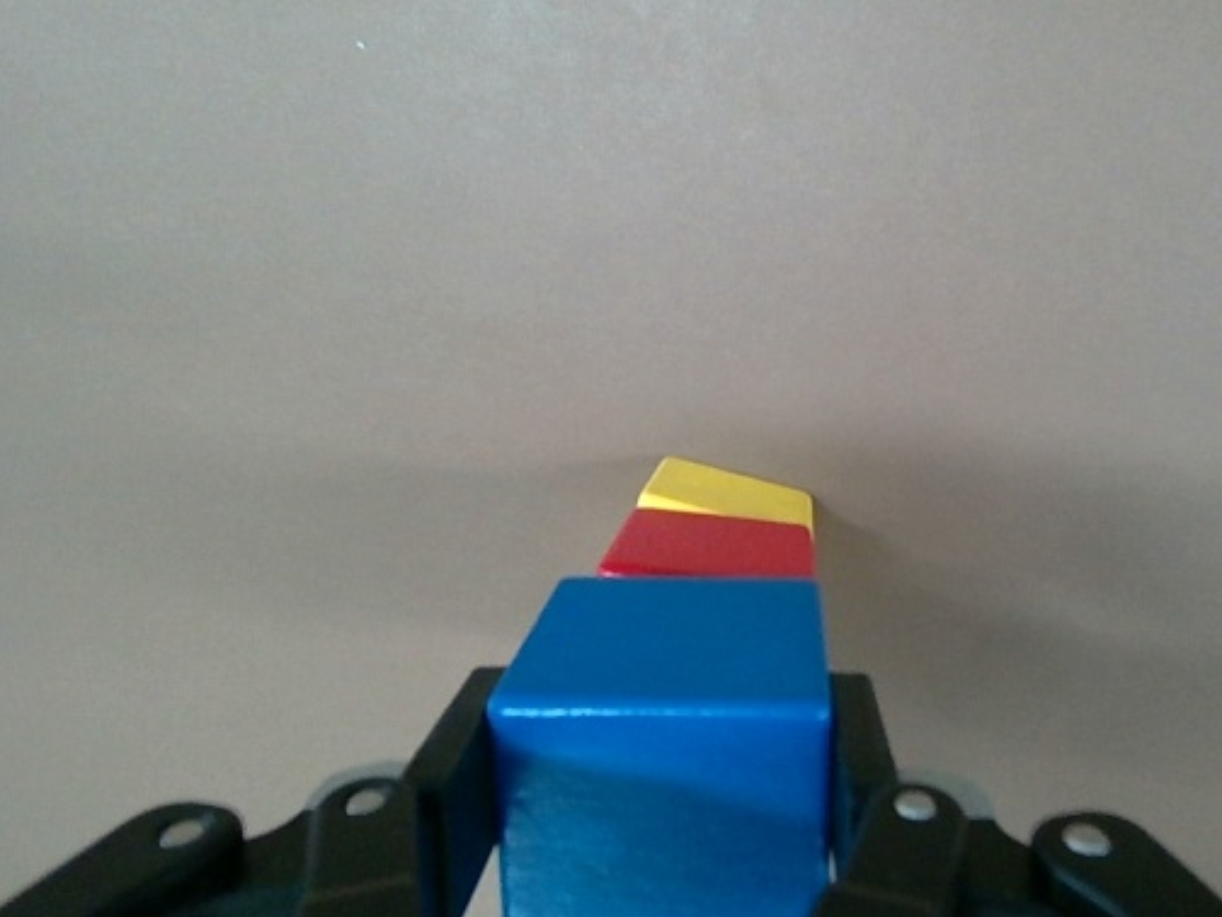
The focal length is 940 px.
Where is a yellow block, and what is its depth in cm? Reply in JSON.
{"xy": [680, 486], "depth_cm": 27.3}
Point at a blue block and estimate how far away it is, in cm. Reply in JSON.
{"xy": [660, 707], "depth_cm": 13.5}
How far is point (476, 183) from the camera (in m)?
0.294
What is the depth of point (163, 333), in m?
0.308
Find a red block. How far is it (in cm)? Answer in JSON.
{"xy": [660, 542], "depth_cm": 22.6}
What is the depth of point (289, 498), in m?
0.314
